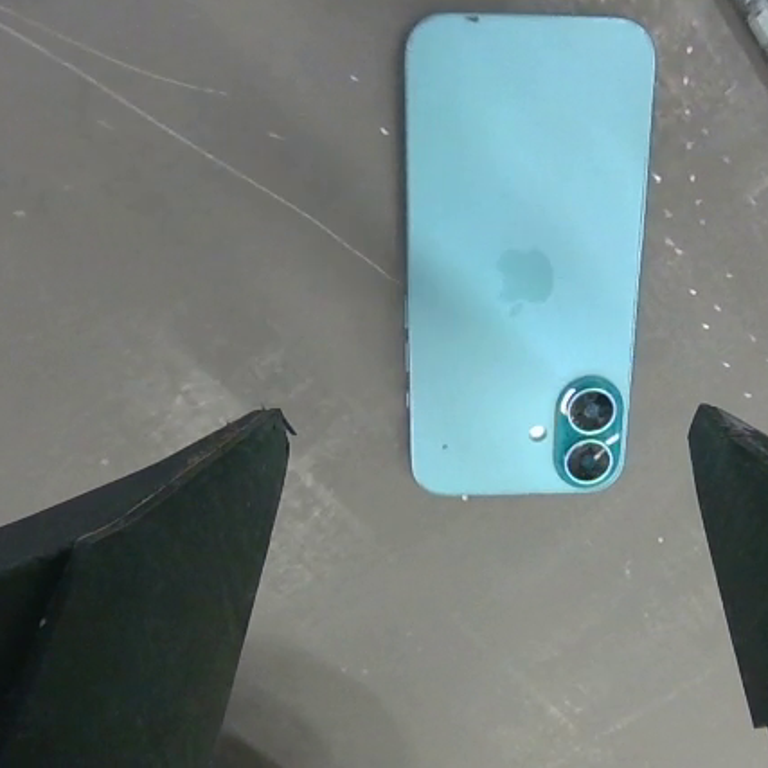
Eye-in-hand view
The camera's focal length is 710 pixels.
1. Which way, right or left, should you tell someone standing in front of the camera and facing it to turn so the teal phone is straight ahead?
Left.
2. If one arm comes in from the left edge of the photo and another from the right, which arm is farther from the teal phone, right or left?
Left.
